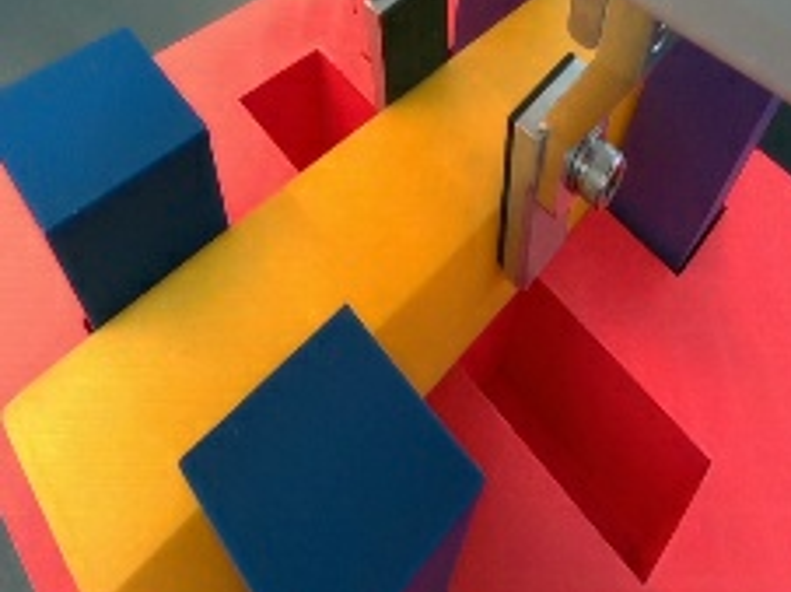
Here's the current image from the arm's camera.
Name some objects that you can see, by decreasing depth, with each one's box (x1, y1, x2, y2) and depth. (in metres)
- purple block: [612, 42, 777, 273]; 0.145 m
- blue and purple block: [0, 32, 228, 326]; 0.096 m

